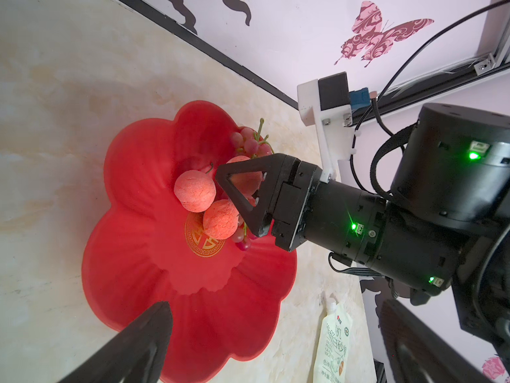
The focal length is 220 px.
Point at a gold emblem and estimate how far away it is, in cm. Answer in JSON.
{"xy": [206, 244], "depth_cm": 26.2}
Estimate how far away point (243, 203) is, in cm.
19.8
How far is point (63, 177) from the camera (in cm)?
17.2
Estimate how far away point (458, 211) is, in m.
0.13
